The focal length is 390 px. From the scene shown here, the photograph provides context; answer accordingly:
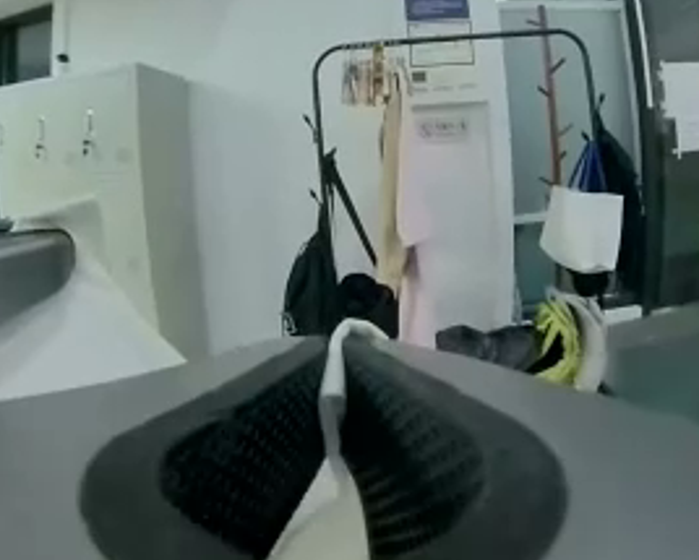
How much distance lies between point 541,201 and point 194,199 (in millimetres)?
1887

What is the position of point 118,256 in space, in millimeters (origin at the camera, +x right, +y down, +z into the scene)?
(-995, -53, 1594)

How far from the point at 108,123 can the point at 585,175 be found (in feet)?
6.40

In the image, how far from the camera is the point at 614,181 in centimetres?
129.7

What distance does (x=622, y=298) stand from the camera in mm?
2335

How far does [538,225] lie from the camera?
6.949ft

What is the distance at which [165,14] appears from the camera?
1587 mm

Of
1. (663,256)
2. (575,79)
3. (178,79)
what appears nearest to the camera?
(178,79)

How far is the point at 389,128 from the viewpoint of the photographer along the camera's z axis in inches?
45.94

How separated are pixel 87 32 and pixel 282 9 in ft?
3.86

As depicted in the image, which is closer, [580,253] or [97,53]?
[580,253]

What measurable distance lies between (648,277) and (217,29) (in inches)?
116.40

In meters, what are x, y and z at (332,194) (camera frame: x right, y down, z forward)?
(-0.064, -0.321, 1.480)

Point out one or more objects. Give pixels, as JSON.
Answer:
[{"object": "clothes rack", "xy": [452, 35]}]

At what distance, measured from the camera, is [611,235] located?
1.30m

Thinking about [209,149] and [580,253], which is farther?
[209,149]

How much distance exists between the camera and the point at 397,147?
3.794 ft

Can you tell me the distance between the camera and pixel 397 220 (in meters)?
1.22
